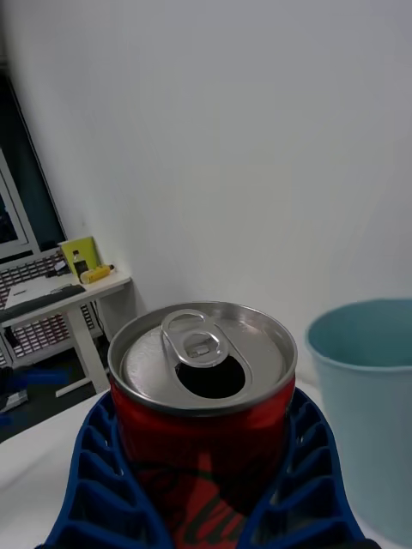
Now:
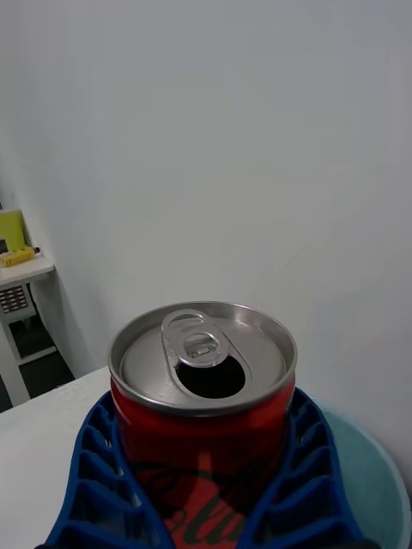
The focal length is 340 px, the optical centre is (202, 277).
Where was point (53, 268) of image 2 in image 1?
[129, 280]
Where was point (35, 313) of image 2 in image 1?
[102, 333]
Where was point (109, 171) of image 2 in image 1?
[198, 176]
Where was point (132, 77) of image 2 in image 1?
[224, 100]
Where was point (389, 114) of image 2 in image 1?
out of view
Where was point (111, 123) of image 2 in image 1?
[202, 137]
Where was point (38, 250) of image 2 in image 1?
[112, 266]
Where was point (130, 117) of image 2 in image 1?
[221, 129]
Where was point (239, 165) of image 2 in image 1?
[320, 145]
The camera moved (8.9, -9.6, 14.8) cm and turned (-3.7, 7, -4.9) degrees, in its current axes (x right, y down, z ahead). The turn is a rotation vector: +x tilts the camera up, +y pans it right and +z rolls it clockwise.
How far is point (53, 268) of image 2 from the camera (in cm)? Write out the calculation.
Same point in image 1: (129, 280)
Lens distortion: small
Without the rotation = (129, 280) rotated by (3.7, -7, 4.9) degrees = (85, 249)
Disparity in x = 85 − 53 = 32 px
Pixels from centre = 85 − 202 = -117 px
Depth = (focal length × move right − pixels from centre × move ahead) / disparity = (340 × 8.9 − (-117) × 14.8) / 32 = (3026 − (-1731.6)) / 32 = 4757.6 / 32 = 148.7 cm
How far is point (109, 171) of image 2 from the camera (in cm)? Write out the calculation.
Same point in image 1: (198, 176)
Lens distortion: small
Without the rotation = (198, 176) rotated by (3.7, -7, 4.9) degrees = (166, 149)
Disparity in x = 166 − 109 = 57 px
Pixels from centre = 166 − 202 = -36 px
Depth = (focal length × move right − pixels from centre × move ahead) / disparity = (340 × 8.9 − (-36) × 14.8) / 57 = (3026 − (-532.8)) / 57 = 3558.8 / 57 = 62.4 cm
